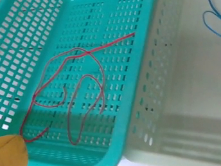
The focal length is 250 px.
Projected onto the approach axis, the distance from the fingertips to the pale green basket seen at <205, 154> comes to 5.1 in.
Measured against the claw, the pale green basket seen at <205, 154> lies right.
